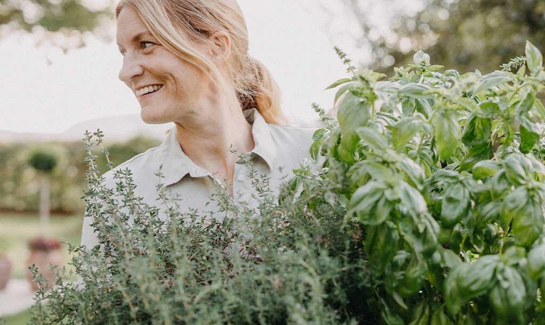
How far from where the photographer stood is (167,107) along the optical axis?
4.91ft

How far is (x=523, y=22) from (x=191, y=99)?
4580 mm

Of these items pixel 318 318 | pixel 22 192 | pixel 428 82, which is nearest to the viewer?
pixel 318 318

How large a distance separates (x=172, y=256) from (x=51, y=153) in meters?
8.19

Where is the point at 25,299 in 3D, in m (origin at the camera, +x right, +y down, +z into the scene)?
(-2.77, 1.54, 5.96)

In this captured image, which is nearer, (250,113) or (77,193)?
(250,113)

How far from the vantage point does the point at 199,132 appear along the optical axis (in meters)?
1.64

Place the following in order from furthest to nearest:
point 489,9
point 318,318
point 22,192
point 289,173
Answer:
point 22,192 → point 489,9 → point 289,173 → point 318,318

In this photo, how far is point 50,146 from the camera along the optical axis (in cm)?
848

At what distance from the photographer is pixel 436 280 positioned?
80 centimetres

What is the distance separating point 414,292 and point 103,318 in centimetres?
51

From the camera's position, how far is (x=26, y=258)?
23.5 ft

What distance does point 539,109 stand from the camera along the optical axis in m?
0.87

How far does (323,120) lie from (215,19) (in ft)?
2.26

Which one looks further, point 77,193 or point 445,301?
point 77,193

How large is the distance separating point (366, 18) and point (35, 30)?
11.8 feet

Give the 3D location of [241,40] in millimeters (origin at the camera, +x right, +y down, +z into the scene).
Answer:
(-104, -408, 1776)

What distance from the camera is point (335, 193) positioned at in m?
1.00

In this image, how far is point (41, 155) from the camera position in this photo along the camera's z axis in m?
8.31

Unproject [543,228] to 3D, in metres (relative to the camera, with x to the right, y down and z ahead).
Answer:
(0.40, 0.10, 0.78)

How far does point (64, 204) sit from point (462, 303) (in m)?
9.36

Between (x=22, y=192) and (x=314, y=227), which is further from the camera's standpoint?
(x=22, y=192)

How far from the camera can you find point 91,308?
0.89 metres
